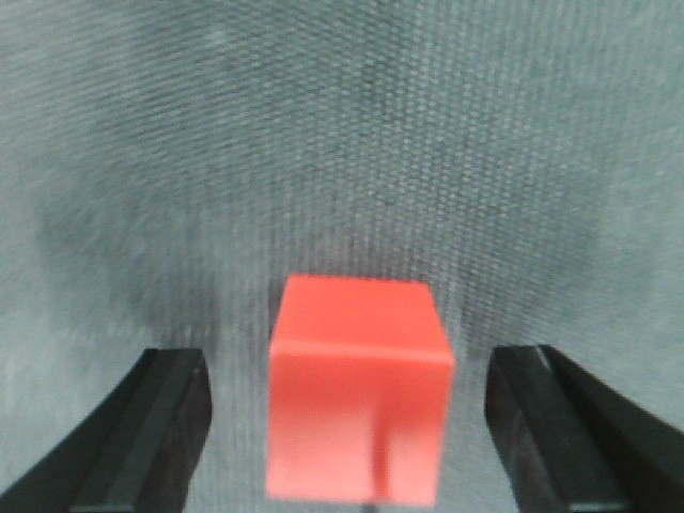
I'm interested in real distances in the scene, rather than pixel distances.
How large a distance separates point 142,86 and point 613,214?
0.109 meters

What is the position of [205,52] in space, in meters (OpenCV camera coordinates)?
(-0.029, -0.040, 0.114)

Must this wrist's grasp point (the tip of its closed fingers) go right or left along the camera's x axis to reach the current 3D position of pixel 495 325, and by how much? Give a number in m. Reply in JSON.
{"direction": "right", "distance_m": 0.038}

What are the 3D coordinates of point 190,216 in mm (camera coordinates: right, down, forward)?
(-35, -5, 124)

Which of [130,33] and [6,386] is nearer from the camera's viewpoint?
[130,33]

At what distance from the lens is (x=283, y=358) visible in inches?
3.86

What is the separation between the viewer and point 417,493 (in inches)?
4.16

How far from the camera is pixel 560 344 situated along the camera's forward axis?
0.132 meters

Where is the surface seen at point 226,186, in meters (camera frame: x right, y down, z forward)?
(-0.027, -0.012, 0.122)

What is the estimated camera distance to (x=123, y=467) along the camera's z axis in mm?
80

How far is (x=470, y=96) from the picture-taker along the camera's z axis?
0.116 metres

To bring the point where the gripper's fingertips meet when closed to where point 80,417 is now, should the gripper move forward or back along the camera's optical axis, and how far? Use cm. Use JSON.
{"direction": "forward", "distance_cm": 2.1}

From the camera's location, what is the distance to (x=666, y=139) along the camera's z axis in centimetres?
11.7

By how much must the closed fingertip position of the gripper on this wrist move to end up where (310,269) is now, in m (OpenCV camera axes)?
(-0.008, -0.022, 0.008)

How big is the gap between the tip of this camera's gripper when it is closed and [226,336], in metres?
0.032

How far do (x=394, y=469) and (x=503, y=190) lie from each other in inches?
2.54

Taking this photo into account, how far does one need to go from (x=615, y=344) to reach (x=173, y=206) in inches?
4.40

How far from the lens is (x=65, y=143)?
12.0 cm

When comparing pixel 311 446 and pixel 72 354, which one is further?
pixel 72 354

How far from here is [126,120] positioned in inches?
4.65

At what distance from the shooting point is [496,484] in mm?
146

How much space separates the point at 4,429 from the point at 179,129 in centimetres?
9.5

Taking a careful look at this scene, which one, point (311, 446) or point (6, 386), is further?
point (6, 386)

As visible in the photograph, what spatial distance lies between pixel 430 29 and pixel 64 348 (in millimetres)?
117

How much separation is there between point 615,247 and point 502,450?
2.11 inches
